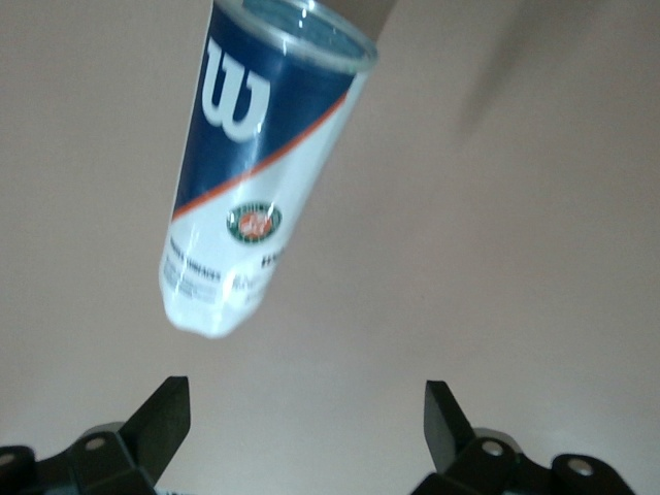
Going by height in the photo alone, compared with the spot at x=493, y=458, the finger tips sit higher.
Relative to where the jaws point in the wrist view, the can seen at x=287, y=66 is 135 millimeters up.
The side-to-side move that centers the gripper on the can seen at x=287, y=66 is 8 millimeters to the left.
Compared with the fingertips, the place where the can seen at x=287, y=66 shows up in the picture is higher.
